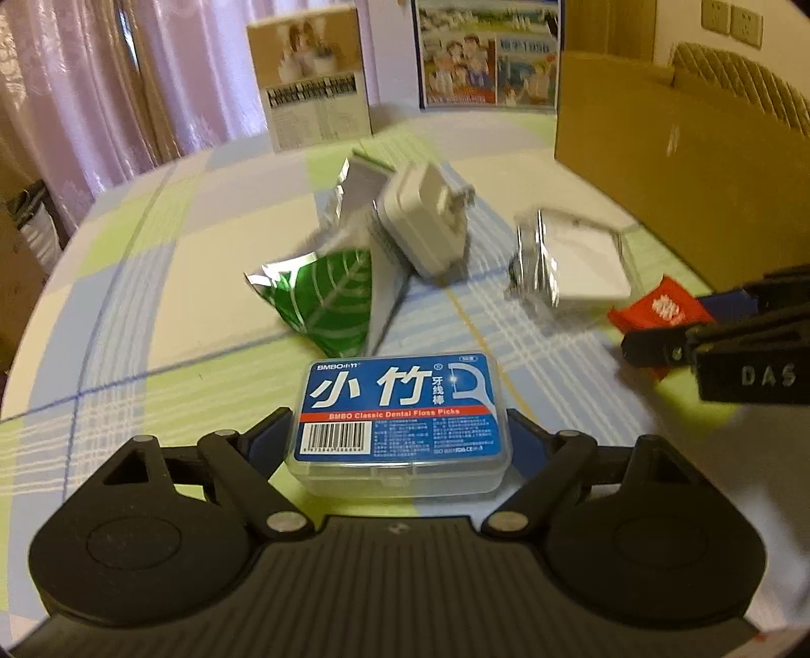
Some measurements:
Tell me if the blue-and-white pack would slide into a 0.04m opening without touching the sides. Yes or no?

No

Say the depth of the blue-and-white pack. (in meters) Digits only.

0.129

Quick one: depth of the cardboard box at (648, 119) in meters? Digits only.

0.221

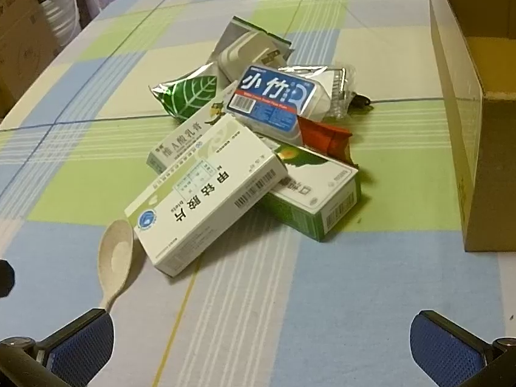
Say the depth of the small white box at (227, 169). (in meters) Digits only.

0.335

